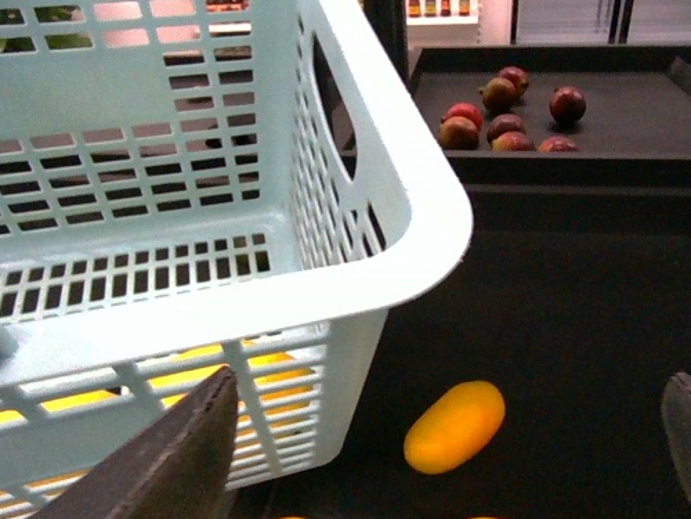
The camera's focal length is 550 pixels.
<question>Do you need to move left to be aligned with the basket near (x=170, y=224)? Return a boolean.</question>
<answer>True</answer>
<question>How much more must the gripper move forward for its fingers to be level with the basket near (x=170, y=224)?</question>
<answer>Still 0.282 metres.</answer>
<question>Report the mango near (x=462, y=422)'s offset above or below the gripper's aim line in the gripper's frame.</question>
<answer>Move the gripper 0.316 metres down.</answer>
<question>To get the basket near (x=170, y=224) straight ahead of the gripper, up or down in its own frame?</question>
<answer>Go down.</answer>
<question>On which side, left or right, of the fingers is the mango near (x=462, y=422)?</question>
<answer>The answer is right.</answer>
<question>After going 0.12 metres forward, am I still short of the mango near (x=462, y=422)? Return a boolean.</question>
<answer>True</answer>
